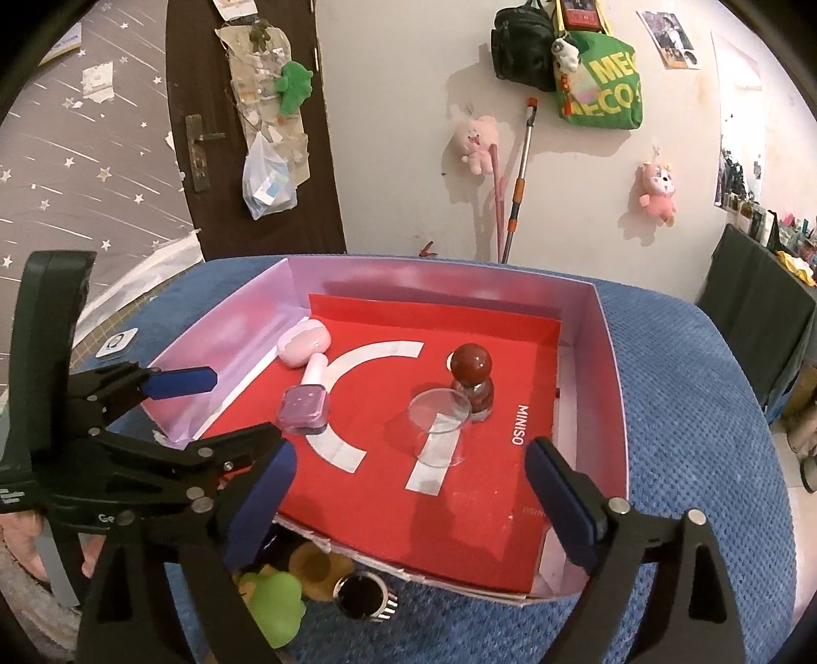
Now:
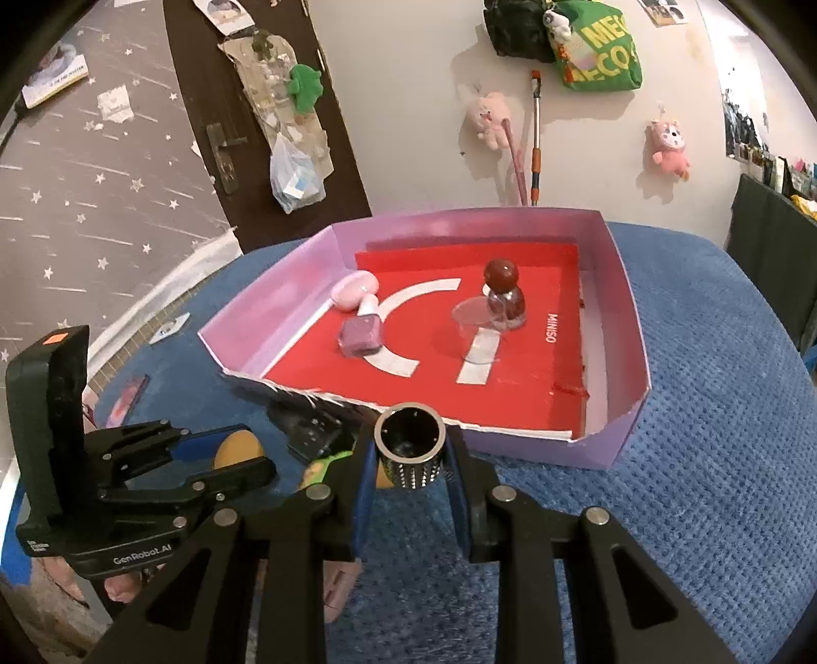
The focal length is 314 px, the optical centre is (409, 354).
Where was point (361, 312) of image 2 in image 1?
[306, 379]
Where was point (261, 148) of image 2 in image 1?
[238, 146]
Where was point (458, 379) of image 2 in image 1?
[408, 485]
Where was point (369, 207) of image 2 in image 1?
[341, 219]
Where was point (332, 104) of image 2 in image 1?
[318, 106]
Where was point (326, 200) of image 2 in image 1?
[296, 208]
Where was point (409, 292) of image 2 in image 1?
[364, 353]
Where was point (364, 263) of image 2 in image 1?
[318, 307]
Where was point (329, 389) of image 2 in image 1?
hidden
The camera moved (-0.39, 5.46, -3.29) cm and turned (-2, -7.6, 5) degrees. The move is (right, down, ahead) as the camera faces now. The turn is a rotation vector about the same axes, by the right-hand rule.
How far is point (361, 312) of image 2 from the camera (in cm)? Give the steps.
Match in image 1: (306, 379)
Lens distortion: small
Corrected for the turn = (306, 379) rotated by (2, 7.6, -5) degrees = (353, 374)
Parallax in y = 374 - 312 = 62 px
Pixels from centre = 374 - 354 = 20 px
Depth = (focal length * move down - pixels from centre * move ahead) / parallax = (314 * 5.46 - 20 * (-3.29)) / 62 = (1714.44 - (-65.8)) / 62 = 1780.24 / 62 = 28.7 cm
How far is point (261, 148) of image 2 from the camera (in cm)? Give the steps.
Match in image 1: (238, 146)
Lens distortion: too large to triangulate
Depth ~ 83.3 cm
